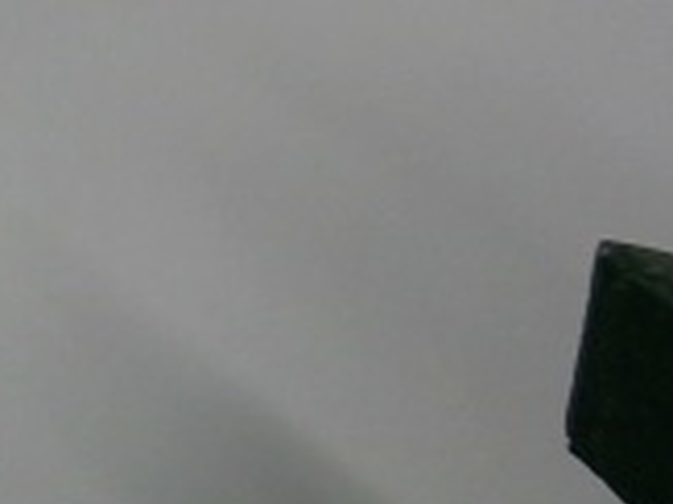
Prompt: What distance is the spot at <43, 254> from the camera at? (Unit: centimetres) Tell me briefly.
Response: The depth is 15.9 cm.

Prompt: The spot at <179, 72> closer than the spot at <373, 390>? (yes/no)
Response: no

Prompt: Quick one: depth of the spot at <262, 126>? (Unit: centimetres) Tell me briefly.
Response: Around 18.2 cm.

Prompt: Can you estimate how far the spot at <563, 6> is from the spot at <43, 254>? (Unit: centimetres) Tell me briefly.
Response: I'd say 12.8 cm.

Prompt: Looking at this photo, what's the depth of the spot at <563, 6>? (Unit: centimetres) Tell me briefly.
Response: The camera is 21.3 cm from the spot at <563, 6>.

